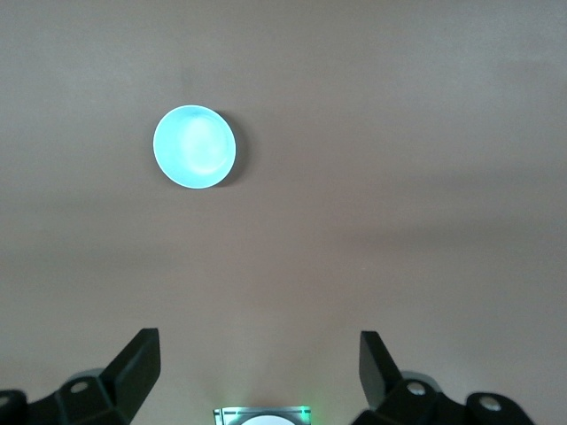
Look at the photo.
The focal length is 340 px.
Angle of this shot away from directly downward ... 17°
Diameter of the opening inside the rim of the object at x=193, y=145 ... 11 cm
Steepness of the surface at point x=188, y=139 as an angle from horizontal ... 4°
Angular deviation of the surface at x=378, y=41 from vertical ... 90°
